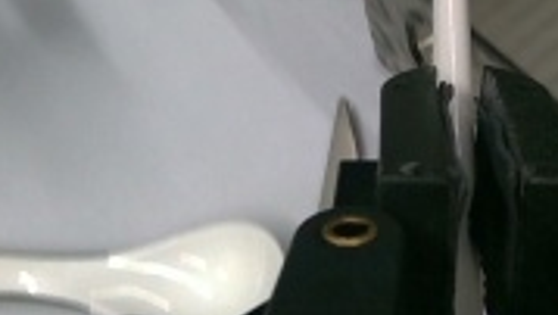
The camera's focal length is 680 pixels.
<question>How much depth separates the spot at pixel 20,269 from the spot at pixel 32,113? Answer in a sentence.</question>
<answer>The additional distance from the camera to the spot at pixel 32,113, beyond the spot at pixel 20,269, is 4.6 cm.</answer>
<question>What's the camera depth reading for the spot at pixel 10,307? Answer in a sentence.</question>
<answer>The z-distance from the camera to the spot at pixel 10,307 is 26.0 cm.</answer>
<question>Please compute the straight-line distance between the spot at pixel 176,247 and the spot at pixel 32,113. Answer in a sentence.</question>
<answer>Measured in 3D, the distance from the spot at pixel 176,247 to the spot at pixel 32,113 is 9.5 cm.</answer>
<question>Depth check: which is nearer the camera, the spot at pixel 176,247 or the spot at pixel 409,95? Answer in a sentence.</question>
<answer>Of the spot at pixel 176,247 and the spot at pixel 409,95, the shallower in depth is the spot at pixel 409,95.</answer>
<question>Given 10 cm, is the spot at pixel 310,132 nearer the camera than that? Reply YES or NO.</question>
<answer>NO.</answer>
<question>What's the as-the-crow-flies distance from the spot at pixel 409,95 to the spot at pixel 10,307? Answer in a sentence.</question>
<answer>The spot at pixel 409,95 and the spot at pixel 10,307 are 21.0 cm apart.</answer>
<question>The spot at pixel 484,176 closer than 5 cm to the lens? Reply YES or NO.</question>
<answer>NO.</answer>
